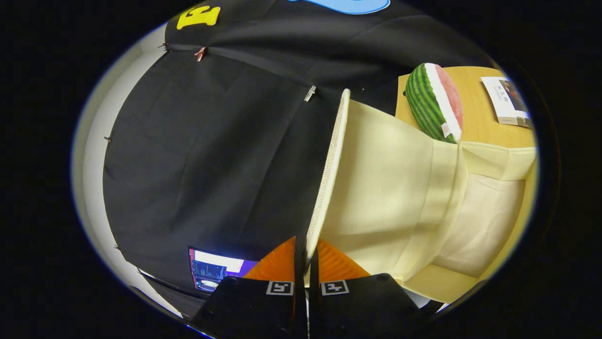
What depth would a depth sensor at the camera report for the spot at [365, 79]? I'd say 65.2 cm.
What's the camera depth reading for the spot at [279, 158]? 78.2 cm from the camera.
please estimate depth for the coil No coil in view, so I can't say.
